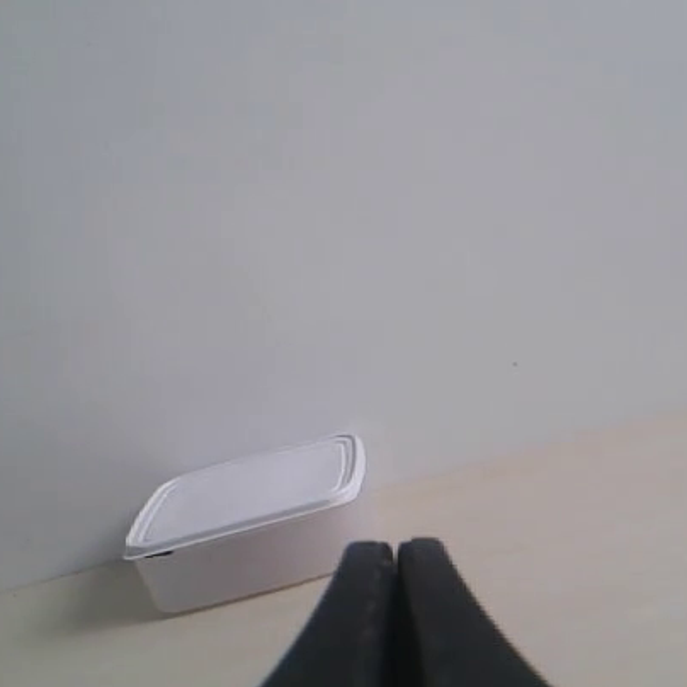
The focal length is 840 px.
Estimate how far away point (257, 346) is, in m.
0.693
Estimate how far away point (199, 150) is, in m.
0.636
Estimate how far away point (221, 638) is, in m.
0.590
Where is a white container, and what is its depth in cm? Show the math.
Location: (266, 521)
Endpoints: (124, 557), (357, 499)
Span in the image = sqrt((357 - 124)**2 + (557 - 499)**2) = 240 px
Real span ~ 17.8 cm
Depth = focal length * real span / span in the image = 840 * 17.8 / 240 = 62.3 cm
